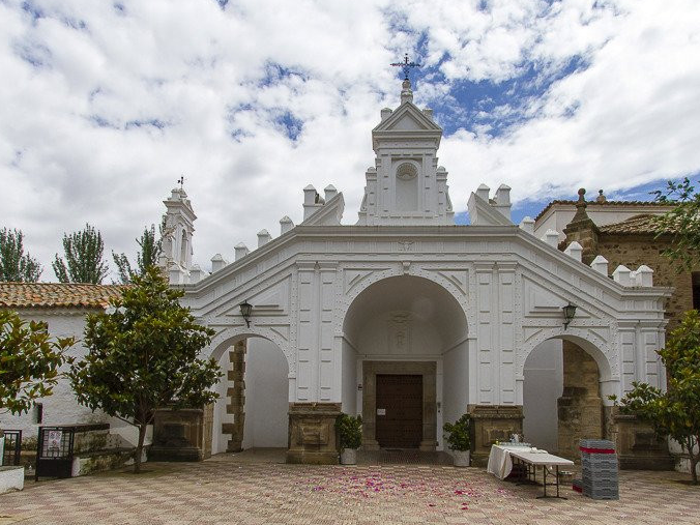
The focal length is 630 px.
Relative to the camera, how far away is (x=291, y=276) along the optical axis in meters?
16.1

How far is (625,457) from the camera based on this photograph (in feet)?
49.3

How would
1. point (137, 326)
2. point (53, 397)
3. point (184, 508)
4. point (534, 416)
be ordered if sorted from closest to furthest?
point (184, 508), point (137, 326), point (53, 397), point (534, 416)

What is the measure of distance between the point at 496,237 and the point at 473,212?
1022 millimetres

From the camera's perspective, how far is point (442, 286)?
16.0m

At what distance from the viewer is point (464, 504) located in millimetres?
10383

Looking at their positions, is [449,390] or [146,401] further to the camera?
[449,390]

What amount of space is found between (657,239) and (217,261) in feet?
42.4

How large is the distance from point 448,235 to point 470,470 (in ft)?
18.6

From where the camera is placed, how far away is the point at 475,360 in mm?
15469

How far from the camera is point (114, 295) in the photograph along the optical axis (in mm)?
16754

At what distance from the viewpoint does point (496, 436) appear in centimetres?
1499

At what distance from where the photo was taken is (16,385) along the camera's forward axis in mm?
8715

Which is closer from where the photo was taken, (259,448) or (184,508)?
(184,508)

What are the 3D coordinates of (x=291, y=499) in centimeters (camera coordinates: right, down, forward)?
(-99, 402, 1062)

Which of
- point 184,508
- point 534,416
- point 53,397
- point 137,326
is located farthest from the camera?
point 534,416

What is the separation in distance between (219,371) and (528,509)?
844 cm

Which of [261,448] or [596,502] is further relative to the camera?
[261,448]

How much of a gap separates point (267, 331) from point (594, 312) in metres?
8.18

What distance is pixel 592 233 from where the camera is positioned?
18.7m

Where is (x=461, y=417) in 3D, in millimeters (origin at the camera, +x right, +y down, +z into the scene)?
(2762, 3860, 15658)

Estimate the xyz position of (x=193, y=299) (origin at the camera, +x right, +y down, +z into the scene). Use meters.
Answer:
(-4.02, 0.96, 16.11)

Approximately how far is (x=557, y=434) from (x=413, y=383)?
453 cm
